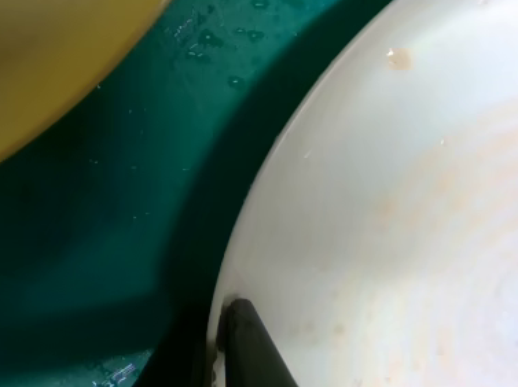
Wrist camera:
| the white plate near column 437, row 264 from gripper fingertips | 5.7 centimeters |
